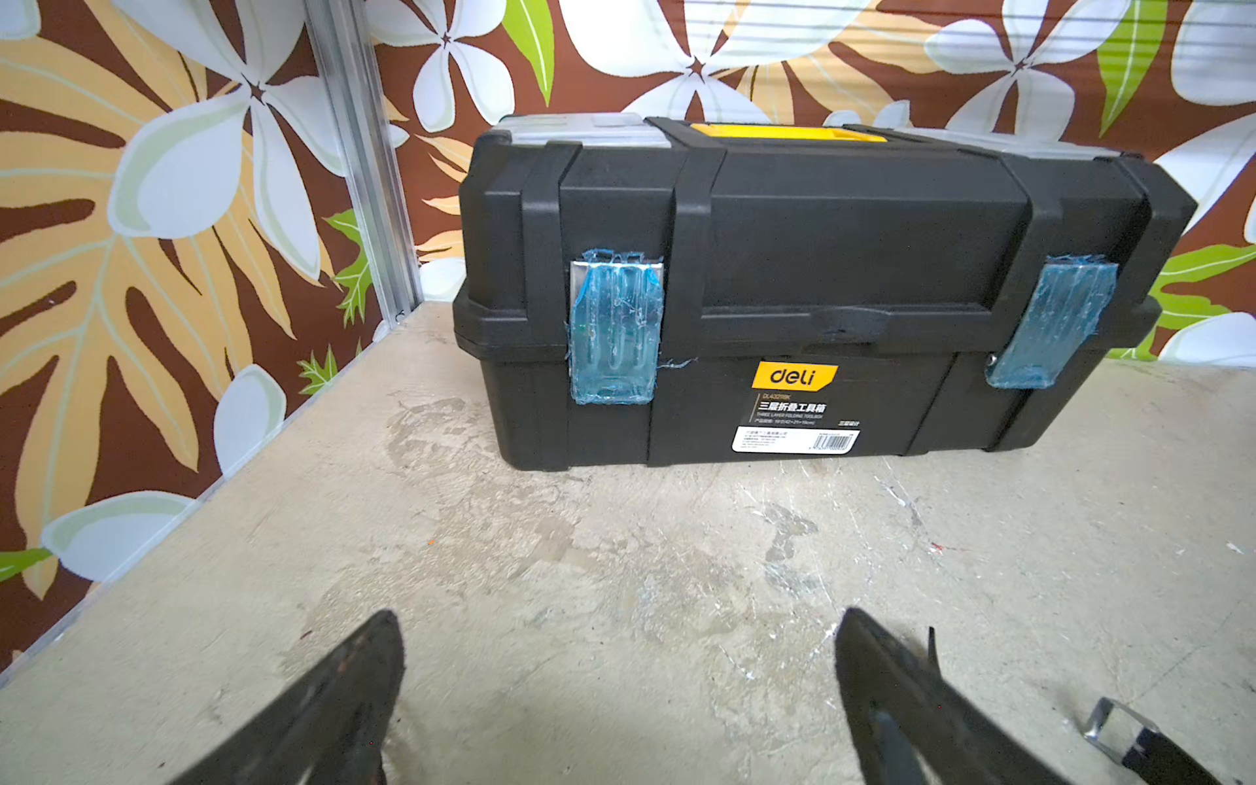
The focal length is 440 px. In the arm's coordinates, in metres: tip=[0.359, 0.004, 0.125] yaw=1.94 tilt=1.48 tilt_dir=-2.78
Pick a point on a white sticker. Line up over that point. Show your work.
White sticker: at (756, 439)
Spot straight below the gripper: below the picture
Gap right in the picture ≈ 0.091 m
Gap up in the picture ≈ 0.175 m
Picture right, in the arm's axes = (cos(yaw), sin(yaw)) = (cos(1.94), sin(1.94)) = (-0.361, 0.933)
Picture up, in the arm's axes = (-sin(yaw), cos(yaw)) = (-0.933, -0.361)
Move = gap right × picture right + gap up × picture up = 0.091 × (-0.361, 0.933) + 0.175 × (-0.933, -0.361) = (-0.196, 0.022) m
New position = tip + move = (0.359, 0.004) + (-0.196, 0.022) = (0.163, 0.026) m
Distance to move = √((-0.196)² + 0.022²) = 0.197 m
Lined up before moving (within 0.02 m)? 0.197 ≥ 0.02, so no
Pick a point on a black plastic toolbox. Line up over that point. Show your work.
Black plastic toolbox: at (852, 257)
Spot straight below the gripper: below the picture
Gap right in the picture ≈ 0.117 m
Gap up in the picture ≈ 0.171 m
Picture right, in the arm's axes = (cos(yaw), sin(yaw)) = (cos(1.94), sin(1.94)) = (-0.361, 0.933)
Picture up, in the arm's axes = (-sin(yaw), cos(yaw)) = (-0.933, -0.361)
Move = gap right × picture right + gap up × picture up = 0.117 × (-0.361, 0.933) + 0.171 × (-0.933, -0.361) = (-0.202, 0.047) m
New position = tip + move = (0.359, 0.004) + (-0.202, 0.047) = (0.157, 0.051) m
Distance to move = √((-0.202)² + 0.047²) = 0.207 m
Lined up before moving (within 0.02 m)? 0.207 ≥ 0.02, so no
